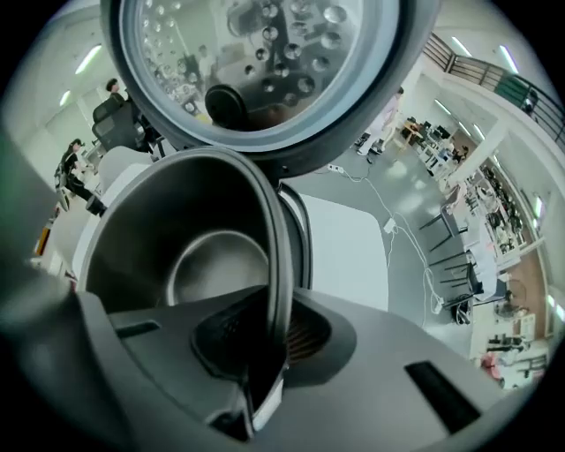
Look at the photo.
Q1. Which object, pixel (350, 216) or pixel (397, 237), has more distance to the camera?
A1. Pixel (397, 237).

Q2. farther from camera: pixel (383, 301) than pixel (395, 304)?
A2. Nope.

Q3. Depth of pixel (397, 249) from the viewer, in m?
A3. Roughly 1.181 meters.

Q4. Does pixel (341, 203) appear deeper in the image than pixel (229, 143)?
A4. Yep.

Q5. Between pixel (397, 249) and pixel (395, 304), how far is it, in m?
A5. Roughly 0.588 meters.

